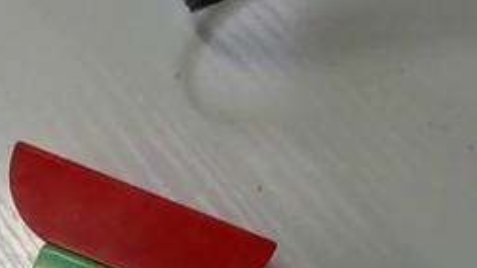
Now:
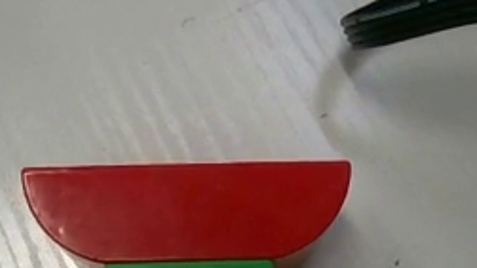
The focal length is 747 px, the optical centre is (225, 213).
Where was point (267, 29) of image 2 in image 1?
[116, 11]
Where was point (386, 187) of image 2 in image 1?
[241, 126]
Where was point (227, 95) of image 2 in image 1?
[91, 75]
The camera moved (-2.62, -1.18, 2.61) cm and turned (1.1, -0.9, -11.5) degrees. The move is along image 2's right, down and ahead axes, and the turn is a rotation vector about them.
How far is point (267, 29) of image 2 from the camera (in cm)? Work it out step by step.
In image 1: (116, 11)
Lens distortion: small
Without the rotation = (116, 11) rotated by (-1.1, 0.9, 11.5) degrees = (169, 10)
Parallax in x = 169 − 267 = -98 px
Pixels from centre = 169 − 225 = -56 px
Depth = (focal length × move right − pixels from centre × move ahead) / parallax = (747 × (-2.62) − (-56) × 2.61) / (-98) = (-1957.14 − (-146.16)) / (-98) = -1810.98 / (-98) = 18.5 cm
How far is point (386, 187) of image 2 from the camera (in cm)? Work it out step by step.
In image 1: (241, 126)
Lens distortion: small
Without the rotation = (241, 126) rotated by (-1.1, 0.9, 11.5) degrees = (268, 146)
Parallax in x = 268 − 386 = -118 px
Pixels from centre = 268 − 225 = 43 px
Depth = (focal length × move right − pixels from centre × move ahead) / parallax = (747 × (-2.62) − 43 × 2.61) / (-118) = (-1957.14 − 112.23) / (-118) = -2069.37 / (-118) = 17.5 cm
